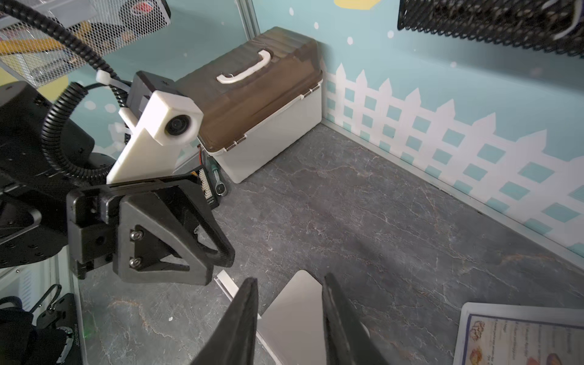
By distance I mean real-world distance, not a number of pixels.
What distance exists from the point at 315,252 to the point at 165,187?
0.317 m

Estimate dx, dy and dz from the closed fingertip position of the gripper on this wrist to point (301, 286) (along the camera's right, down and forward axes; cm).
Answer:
(2.6, 14.0, 28.6)

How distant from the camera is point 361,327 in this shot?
0.218 feet

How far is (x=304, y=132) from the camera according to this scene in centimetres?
58.4

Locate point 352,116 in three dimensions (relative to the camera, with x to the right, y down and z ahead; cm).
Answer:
(18.0, -15.4, 56.1)

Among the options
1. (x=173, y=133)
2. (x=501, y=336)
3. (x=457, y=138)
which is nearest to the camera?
(x=173, y=133)

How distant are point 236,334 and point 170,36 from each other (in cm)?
65.6

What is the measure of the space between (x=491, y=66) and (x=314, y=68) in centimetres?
31.3

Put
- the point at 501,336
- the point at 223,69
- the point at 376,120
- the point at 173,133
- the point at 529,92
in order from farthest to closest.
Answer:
1. the point at 376,120
2. the point at 223,69
3. the point at 529,92
4. the point at 501,336
5. the point at 173,133

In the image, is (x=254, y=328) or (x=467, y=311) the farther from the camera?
(x=467, y=311)

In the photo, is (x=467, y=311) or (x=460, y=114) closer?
(x=467, y=311)

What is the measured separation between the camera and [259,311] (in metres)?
0.373

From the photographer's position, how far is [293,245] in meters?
0.427

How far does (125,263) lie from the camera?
0.509 ft

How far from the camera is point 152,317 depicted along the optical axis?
0.399 meters

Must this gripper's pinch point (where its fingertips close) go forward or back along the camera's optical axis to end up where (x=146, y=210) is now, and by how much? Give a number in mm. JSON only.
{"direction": "forward", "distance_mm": 50}

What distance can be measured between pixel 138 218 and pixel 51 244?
0.132 metres

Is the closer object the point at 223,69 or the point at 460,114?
the point at 460,114

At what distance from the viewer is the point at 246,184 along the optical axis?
0.540 metres

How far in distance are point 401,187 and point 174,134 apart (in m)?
0.454

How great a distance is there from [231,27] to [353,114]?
429 mm

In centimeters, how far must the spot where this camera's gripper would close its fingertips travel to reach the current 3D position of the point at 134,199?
12.6

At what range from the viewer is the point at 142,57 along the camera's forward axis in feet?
1.655

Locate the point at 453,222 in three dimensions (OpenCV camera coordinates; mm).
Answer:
(321, 82, 394)

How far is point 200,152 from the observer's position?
63.2 cm

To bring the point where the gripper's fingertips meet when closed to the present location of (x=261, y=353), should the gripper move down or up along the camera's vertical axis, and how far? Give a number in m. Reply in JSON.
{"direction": "down", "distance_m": 0.222}

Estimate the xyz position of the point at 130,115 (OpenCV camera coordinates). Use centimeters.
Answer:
(-11.7, -4.3, 15.3)
